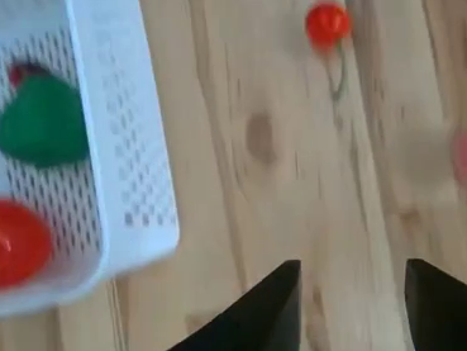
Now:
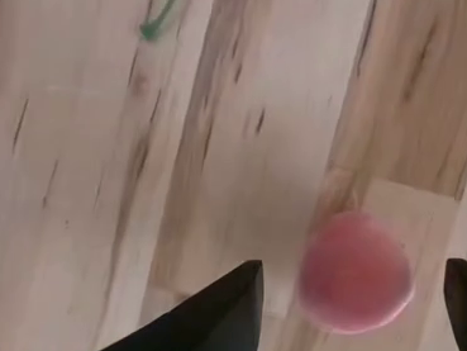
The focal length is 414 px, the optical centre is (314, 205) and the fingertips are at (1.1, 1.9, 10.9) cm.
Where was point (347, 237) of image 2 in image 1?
out of view
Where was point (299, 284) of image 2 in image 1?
[458, 175]
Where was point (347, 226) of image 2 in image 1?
out of view
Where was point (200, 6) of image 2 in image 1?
[353, 73]
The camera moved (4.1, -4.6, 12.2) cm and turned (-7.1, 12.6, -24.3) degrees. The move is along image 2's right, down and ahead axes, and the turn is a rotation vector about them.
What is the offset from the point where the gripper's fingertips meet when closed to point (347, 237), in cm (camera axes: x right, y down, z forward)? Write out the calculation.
Same point in image 1: out of view, so can't triangulate
Depth ~ 12.1 cm
Right of the camera = (x - centre x) * depth / focal length = (347 - 314) * 12.1 / 414 = 1.0 cm
Down from the camera = (y - centre y) * depth / focal length = (237 - 205) * 12.1 / 414 = 0.9 cm
From the fingertips = (right, down, depth) - fingertips = (1.0, 0.9, 12.1) - (1.1, 1.9, 10.9) = (-0.1, -1.0, 1.2) cm
Between the fingers? maybe
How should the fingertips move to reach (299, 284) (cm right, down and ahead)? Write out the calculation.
Same point in image 1: (458, 175)
Lens distortion: small
Corrected for the turn = (458, 175) rotated by (7.1, -12.6, 24.3) degrees = (375, 168)
Disparity in y = 168 - 284 = -116 px
Pixels from centre = 168 - 205 = -37 px
Depth = (focal length * move down - pixels from centre * move ahead) / disparity = (414 * (-4.6) - (-37) * 12.2) / (-116) = (-1904.4 - (-451.4)) / (-116) = -1453 / (-116) = 12.5 cm
Right of the camera = (x - centre x) * depth / focal length = (299 - 314) * 12.5 / 414 = -0.5 cm
Down from the camera = (y - centre y) * depth / focal length = (284 - 205) * 12.5 / 414 = 2.4 cm
From the fingertips = (right, down, depth) - fingertips = (-0.5, 2.4, 12.5) - (1.1, 1.9, 10.9) = (-1.6, 0.5, 1.6) cm
Between the fingers? maybe
